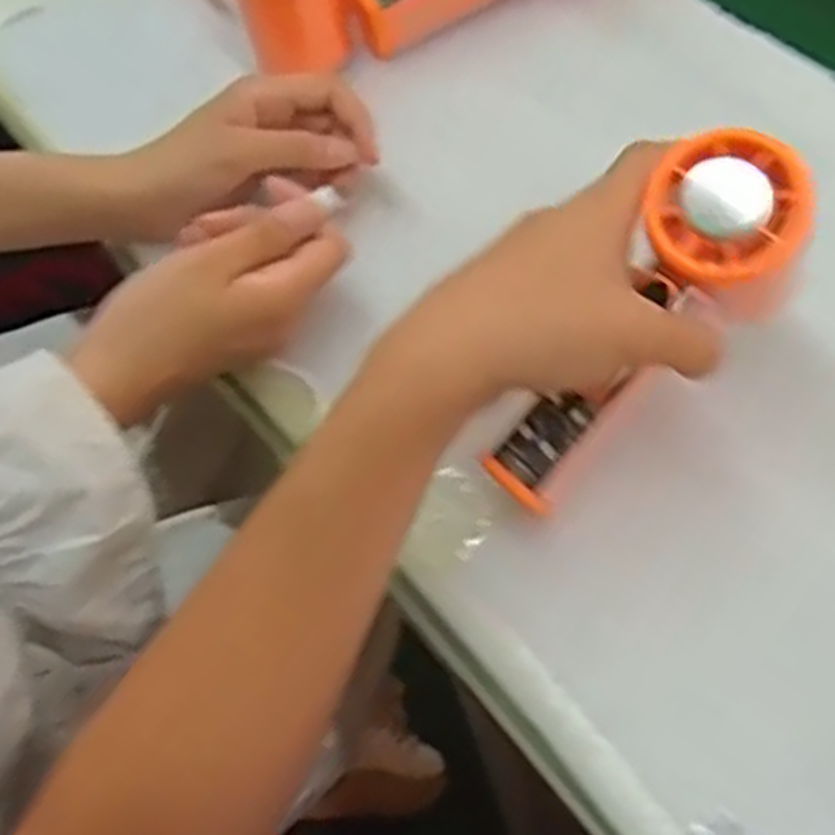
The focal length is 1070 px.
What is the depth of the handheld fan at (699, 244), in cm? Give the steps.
Opposite edges: (764, 133), (538, 516)
Actual size ≈ 16.0 cm
Size in the image = √((764 - 538)² + (516 - 133)²) = 445 px
Distance = focal length × actual size / size in the image = 1070 × 16.0 / 445 = 38.5 cm
